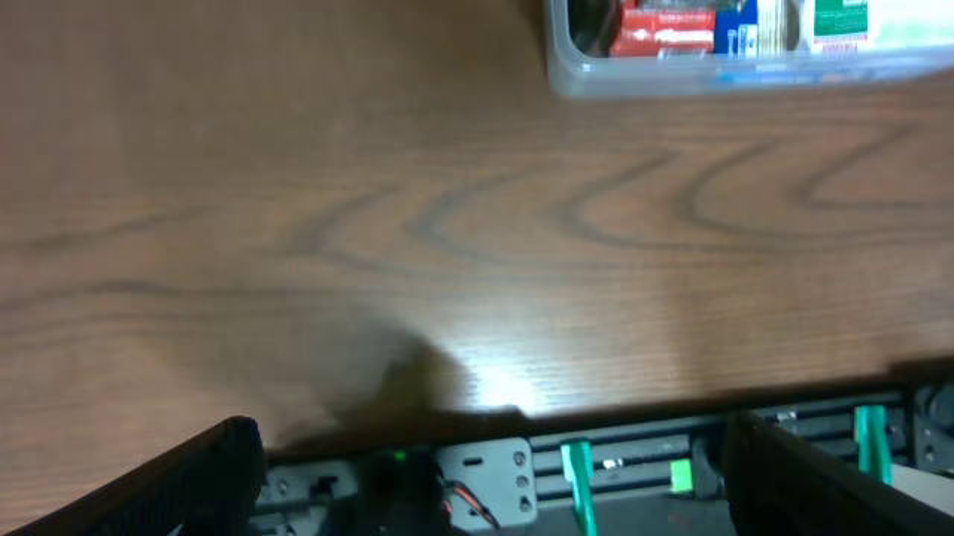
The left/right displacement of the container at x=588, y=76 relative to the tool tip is 7.7 centimeters right.
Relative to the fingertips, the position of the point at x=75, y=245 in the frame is higher.
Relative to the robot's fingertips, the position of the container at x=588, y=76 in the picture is higher.
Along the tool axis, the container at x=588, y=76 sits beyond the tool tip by 29.4 centimeters.
